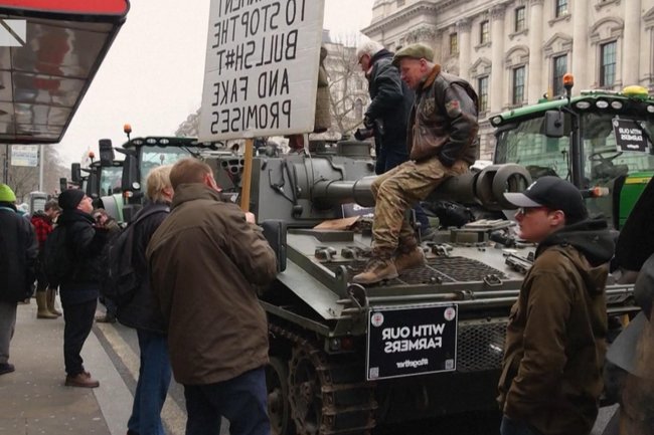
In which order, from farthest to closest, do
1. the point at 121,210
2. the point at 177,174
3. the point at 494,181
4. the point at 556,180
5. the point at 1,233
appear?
the point at 121,210
the point at 1,233
the point at 494,181
the point at 177,174
the point at 556,180

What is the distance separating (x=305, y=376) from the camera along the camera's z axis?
4820 millimetres

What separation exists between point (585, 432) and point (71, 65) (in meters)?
5.67

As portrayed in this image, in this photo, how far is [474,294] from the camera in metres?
4.70

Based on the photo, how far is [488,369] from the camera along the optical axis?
464 cm

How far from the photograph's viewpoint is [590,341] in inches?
119

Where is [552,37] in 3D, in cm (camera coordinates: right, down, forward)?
(1311, -1046, 4425)

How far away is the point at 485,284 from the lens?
15.9 ft

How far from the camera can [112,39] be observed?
595cm

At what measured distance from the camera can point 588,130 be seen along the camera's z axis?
8.88 m

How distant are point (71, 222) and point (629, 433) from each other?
5.53 meters

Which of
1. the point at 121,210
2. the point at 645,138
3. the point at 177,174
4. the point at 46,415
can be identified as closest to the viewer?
the point at 177,174

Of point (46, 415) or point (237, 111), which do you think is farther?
point (46, 415)

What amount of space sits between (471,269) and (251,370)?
2.16 meters

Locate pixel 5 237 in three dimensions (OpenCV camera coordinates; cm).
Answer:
(-295, 18, 699)

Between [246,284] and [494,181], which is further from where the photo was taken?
[494,181]

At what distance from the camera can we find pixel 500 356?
468 cm

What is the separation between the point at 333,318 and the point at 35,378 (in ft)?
12.8

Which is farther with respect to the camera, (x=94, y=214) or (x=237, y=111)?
(x=94, y=214)

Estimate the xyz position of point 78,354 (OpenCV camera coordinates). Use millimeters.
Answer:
(-2132, 1176, 6551)

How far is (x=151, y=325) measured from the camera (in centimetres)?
459

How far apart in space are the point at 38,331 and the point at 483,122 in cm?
3909

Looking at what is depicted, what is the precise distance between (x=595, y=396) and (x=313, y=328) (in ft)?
5.87
